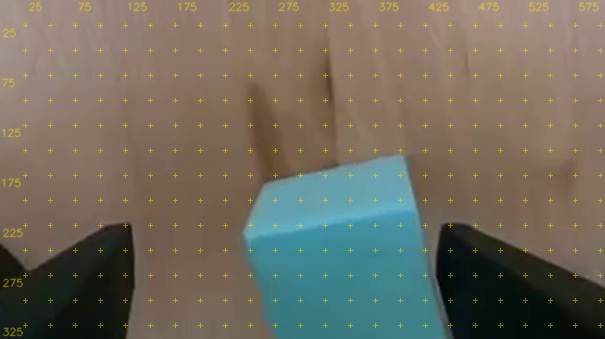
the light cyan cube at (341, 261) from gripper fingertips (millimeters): 11
